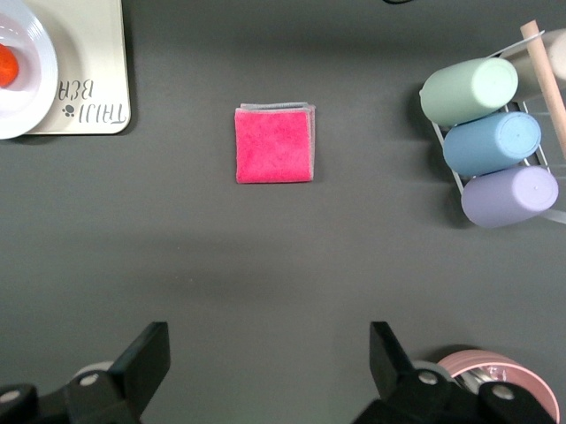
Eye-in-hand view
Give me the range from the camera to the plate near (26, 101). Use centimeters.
Around 55.2 centimeters
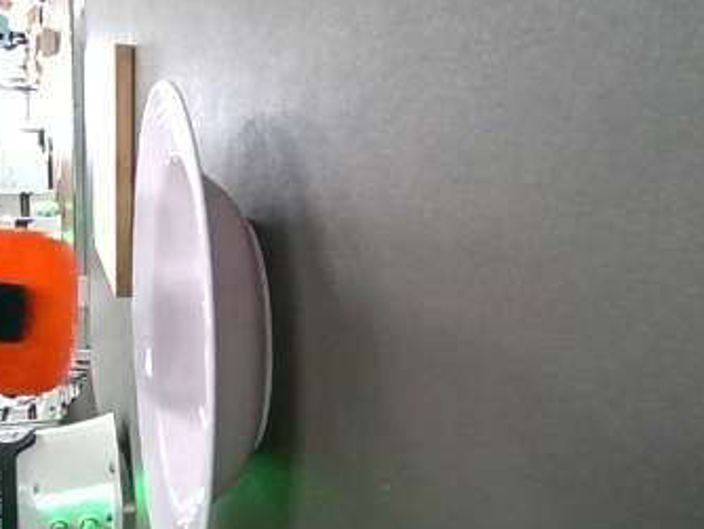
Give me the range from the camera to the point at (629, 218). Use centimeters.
Around 12.6 centimeters
